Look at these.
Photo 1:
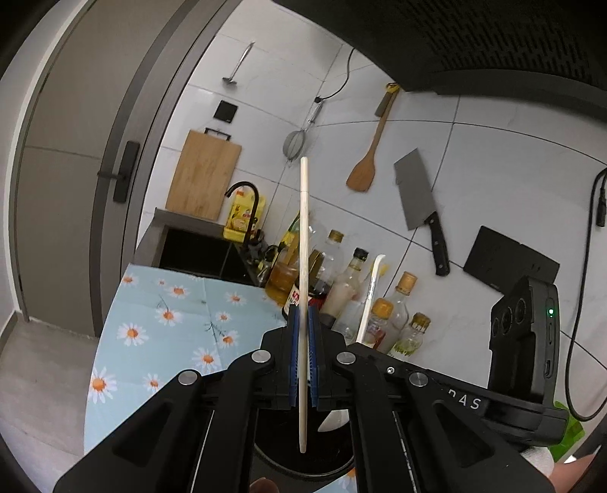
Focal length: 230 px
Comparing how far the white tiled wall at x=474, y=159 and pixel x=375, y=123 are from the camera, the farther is pixel x=375, y=123.
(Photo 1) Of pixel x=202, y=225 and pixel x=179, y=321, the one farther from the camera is pixel x=202, y=225.
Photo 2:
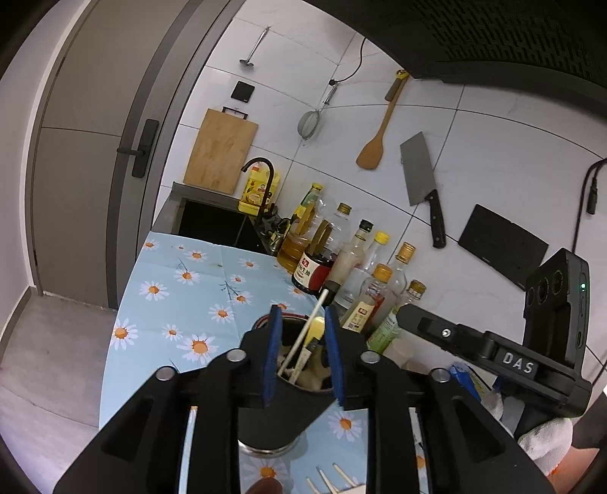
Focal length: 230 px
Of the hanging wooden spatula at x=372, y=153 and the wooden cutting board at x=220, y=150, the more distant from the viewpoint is the wooden cutting board.
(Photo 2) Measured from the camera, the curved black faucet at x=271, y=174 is 96.3 centimeters away.
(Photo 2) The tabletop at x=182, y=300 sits 40.4 centimeters from the camera.
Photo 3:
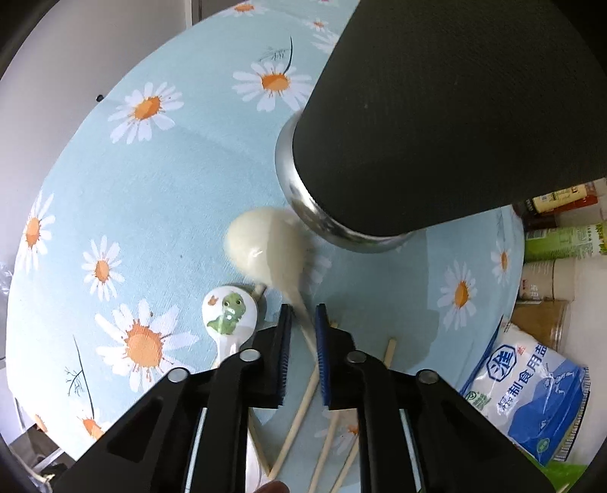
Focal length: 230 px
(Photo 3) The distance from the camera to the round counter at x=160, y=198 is 11.6 centimeters.
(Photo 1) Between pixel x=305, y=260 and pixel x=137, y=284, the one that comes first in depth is pixel x=305, y=260.
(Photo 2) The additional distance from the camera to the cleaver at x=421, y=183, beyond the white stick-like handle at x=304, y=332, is 22.2 centimeters.
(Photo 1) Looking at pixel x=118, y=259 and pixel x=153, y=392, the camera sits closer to pixel x=153, y=392.
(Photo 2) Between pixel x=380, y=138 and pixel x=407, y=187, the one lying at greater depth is pixel x=380, y=138.
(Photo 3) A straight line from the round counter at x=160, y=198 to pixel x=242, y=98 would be 8.9 centimeters long.
